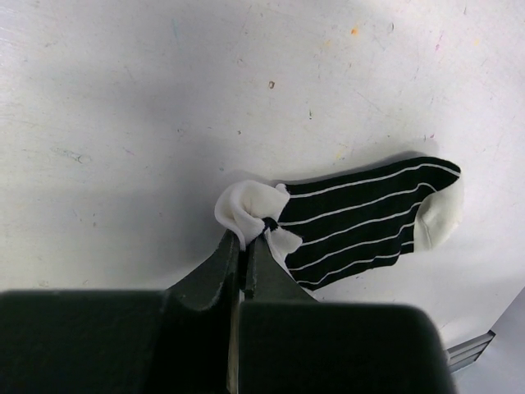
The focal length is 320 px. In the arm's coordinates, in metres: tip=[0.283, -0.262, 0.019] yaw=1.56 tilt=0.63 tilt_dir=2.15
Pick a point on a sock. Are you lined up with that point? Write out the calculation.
Sock: pixel (332, 229)
Going straight down, the gripper lands at: (237, 225)
Offset right in the picture ≈ 0.057 m
Offset up in the picture ≈ -0.019 m
Picture right, in the arm's axes = (cos(yaw), sin(yaw)) = (cos(1.56), sin(1.56)) = (0.011, 1.000)
Picture up, in the arm's axes = (-sin(yaw), cos(yaw)) = (-1.000, 0.011)
Move = offset right · picture right + offset up · picture up = 0.057 · (0.011, 1.000) + (-0.019) · (-1.000, 0.011) = (0.020, 0.057) m
Goal = tip + move = (0.283, -0.262) + (0.020, 0.057) = (0.303, -0.205) m
Distance to move = √(0.020² + 0.057²) = 0.060 m
Lined up (within 0.02 m)? 0.060 ≥ 0.02, so no
